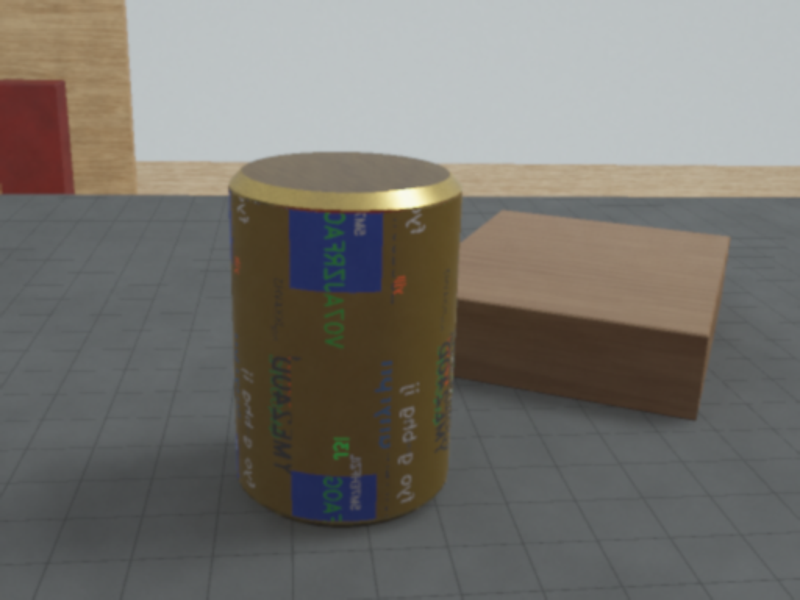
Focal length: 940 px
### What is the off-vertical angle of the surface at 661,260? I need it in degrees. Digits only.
90

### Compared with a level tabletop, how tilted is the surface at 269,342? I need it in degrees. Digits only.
90

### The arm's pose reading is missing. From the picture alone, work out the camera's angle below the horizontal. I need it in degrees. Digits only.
19

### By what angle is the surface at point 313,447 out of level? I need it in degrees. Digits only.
90

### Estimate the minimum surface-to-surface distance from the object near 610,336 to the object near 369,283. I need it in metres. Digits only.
0.06

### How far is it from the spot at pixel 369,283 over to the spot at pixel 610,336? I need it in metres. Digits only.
0.15

